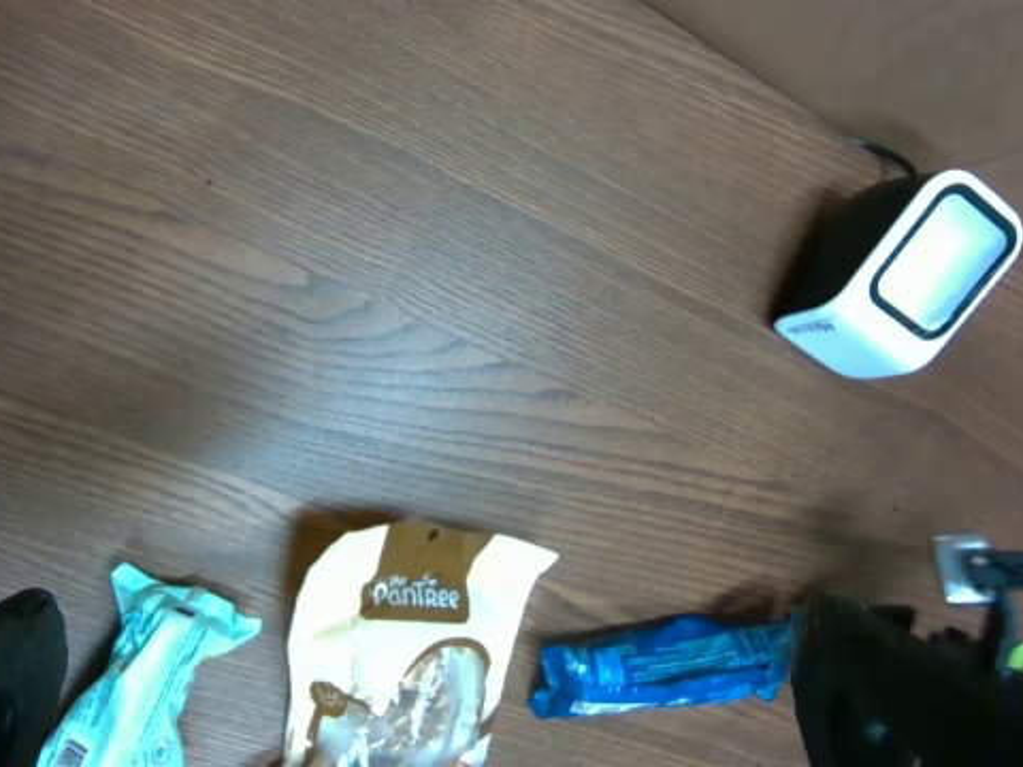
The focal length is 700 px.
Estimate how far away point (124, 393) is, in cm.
37.2
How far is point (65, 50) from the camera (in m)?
0.358
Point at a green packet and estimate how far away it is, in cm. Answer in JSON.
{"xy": [186, 627], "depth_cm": 34.3}
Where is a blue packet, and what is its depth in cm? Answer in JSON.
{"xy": [693, 661], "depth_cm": 44.5}
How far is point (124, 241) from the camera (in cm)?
37.0
